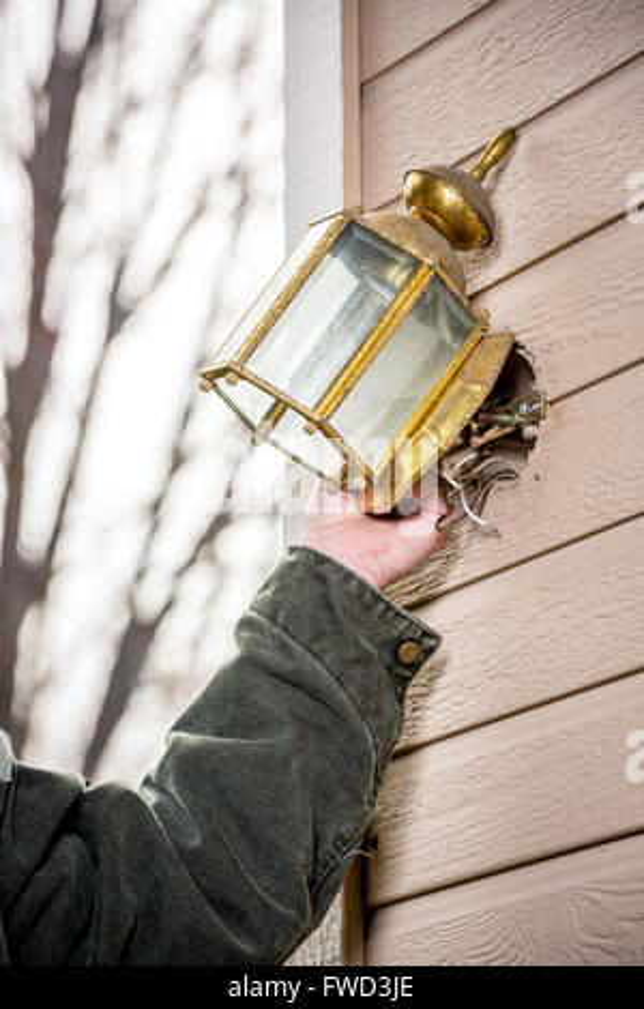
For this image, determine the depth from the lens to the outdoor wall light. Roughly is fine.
1.4 m

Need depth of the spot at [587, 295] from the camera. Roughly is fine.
1.5 m

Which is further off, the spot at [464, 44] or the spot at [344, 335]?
The spot at [464, 44]

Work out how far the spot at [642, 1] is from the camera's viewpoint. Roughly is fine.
1.5 m

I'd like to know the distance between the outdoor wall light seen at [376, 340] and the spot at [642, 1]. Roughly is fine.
0.4 m

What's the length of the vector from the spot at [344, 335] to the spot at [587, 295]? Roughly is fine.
0.2 m

